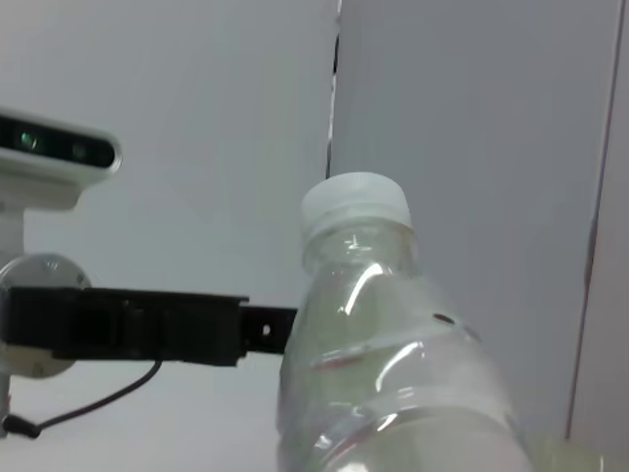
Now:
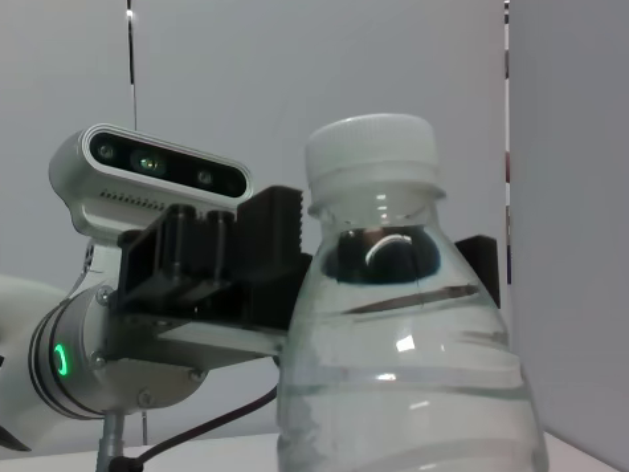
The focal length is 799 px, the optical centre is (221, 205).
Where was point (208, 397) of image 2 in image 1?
hidden
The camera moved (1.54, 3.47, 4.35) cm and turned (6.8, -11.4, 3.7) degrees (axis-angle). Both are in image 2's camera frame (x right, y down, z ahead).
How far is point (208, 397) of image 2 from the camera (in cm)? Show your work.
Same point in image 1: hidden, so can't triangulate
Depth ~ 84.5 cm
